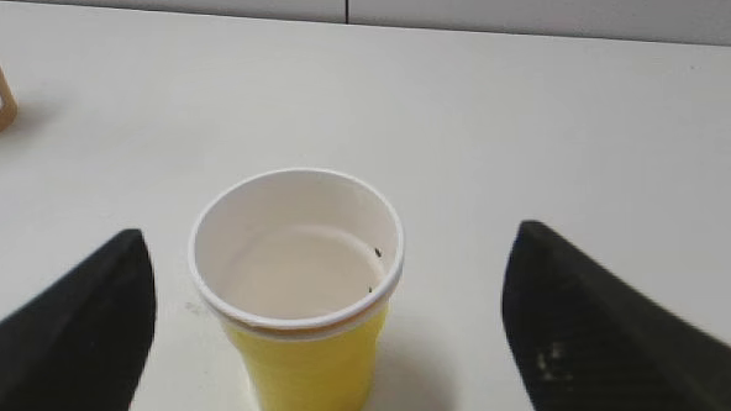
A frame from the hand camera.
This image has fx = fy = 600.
Determine how far the end effector tips are from the cup located at (304, 367). Use inches. Tell me briefly.
=> 3.2 inches away.
